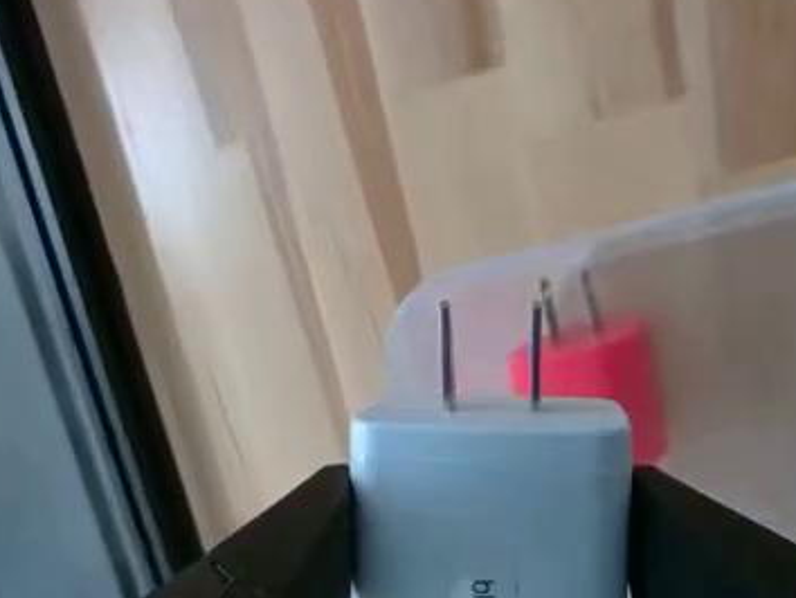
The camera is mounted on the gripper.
Robot, how far are your fingertips from the white cube at 493,558? Reply in plain English.
Answer: The gap between the jaw tips and the white cube at 493,558 is about 0.015 metres.
